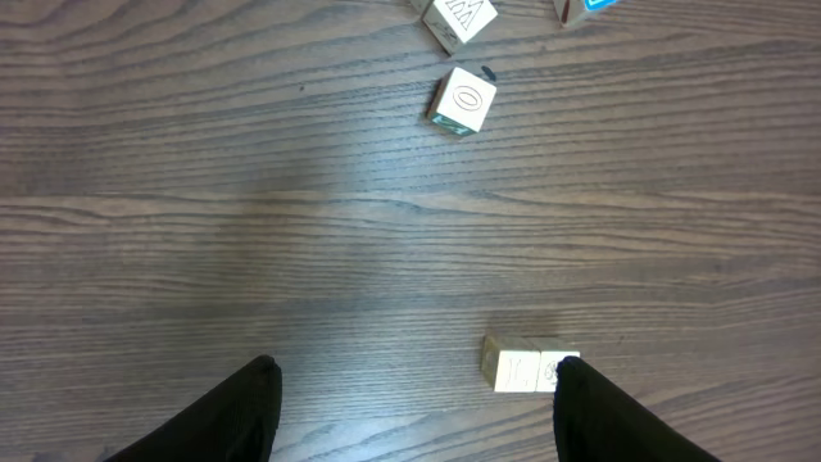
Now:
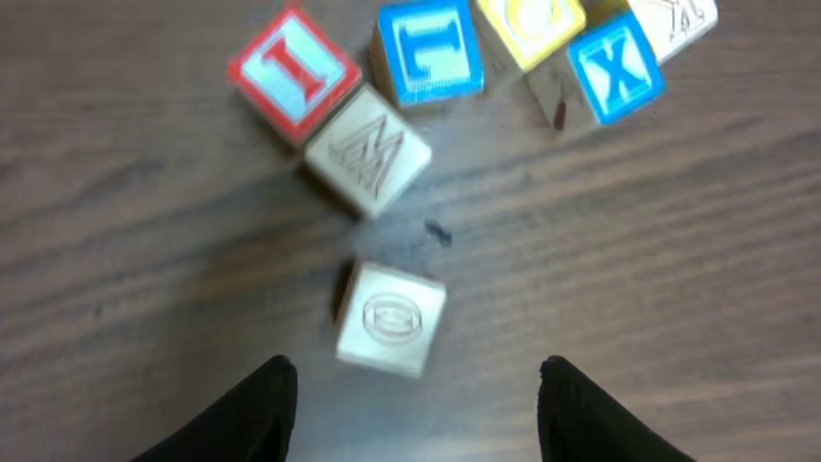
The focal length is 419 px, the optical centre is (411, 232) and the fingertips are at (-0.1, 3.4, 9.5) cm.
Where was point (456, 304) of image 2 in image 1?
[494, 118]
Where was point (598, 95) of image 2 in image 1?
out of view
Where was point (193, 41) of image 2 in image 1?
out of view
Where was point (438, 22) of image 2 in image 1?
out of view
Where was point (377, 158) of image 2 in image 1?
[469, 9]
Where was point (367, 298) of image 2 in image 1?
[456, 86]
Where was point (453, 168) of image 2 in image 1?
[500, 37]
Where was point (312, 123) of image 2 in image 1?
out of view
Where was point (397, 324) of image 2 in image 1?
[470, 101]
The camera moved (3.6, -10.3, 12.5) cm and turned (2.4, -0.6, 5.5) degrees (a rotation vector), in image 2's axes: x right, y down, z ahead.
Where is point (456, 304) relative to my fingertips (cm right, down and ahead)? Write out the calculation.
Match in image 1: (494, 118)
Lens distortion: small
Without the rotation = (494, 118) rotated by (-2.4, 0.6, -5.5) degrees = (487, 129)
Disparity in y = 129 - 304 = -175 px
Pixels from centre = 129 - 232 = -103 px
Depth = (focal length × move down - pixels from centre × move ahead) / disparity = (419 × (-10.3) - (-103) × 12.5) / (-175) = (-4315.7 - (-1287.5)) / (-175) = -3028.2 / (-175) = 17.3 cm
Right of the camera = (x - centre x) × depth / focal length = (456 - 411) × 17.3 / 419 = 1.9 cm
Down from the camera = (y - centre y) × depth / focal length = (304 - 232) × 17.3 / 419 = 3.0 cm
Offset = (right, down, depth) - fingertips = (1.9, 3.0, 17.3) - (-0.1, 3.4, 9.5) = (2.0, -0.4, 7.8) cm
Between the fingers? no
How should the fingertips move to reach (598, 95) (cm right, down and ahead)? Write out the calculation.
Match in image 1: out of view, so can't triangulate
Estimated depth ≈ 14.4 cm
Right of the camera = (x - centre x) × depth / focal length = (598 - 411) × 14.4 / 419 = 6.4 cm
Down from the camera = (y - centre y) × depth / focal length = (95 - 232) × 14.4 / 419 = -4.7 cm
Offset = (right, down, depth) - fingertips = (6.4, -4.7, 14.4) - (-0.1, 3.4, 9.5) = (6.5, -8.1, 4.9) cm
Between the fingers? no
